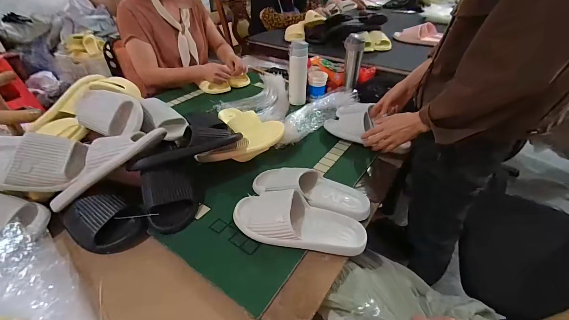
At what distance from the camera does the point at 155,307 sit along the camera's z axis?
1.497ft

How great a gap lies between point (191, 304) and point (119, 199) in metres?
0.268

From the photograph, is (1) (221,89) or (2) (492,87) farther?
(1) (221,89)

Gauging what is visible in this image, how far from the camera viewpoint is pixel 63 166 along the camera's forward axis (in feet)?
1.798

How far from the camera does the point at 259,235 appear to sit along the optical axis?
1.760 ft

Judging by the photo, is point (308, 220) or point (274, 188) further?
point (274, 188)

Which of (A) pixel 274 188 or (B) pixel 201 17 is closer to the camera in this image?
(A) pixel 274 188

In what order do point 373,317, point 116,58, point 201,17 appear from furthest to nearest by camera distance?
point 116,58 → point 201,17 → point 373,317

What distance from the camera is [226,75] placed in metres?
1.086

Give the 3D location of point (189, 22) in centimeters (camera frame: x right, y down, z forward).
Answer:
(-42.5, -61.1, 120.2)

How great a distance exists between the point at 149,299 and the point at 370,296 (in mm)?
391

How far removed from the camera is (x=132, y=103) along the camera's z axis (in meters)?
0.653

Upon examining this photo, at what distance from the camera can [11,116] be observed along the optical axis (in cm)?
91.4

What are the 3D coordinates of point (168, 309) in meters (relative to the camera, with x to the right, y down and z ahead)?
(-0.196, 0.253, 0.456)

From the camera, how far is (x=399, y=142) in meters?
0.704

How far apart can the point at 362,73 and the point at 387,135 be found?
0.481 metres

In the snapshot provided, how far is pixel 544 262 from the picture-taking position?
1108 millimetres

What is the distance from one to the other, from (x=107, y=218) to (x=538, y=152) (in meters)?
2.332

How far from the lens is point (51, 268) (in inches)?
18.94

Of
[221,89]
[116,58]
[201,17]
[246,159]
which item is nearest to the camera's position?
[246,159]

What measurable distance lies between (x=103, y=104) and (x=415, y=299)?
82.4 centimetres

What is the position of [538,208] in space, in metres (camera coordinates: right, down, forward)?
(1.027, 0.195, 1.093)

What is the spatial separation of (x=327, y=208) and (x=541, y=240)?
1.111 metres
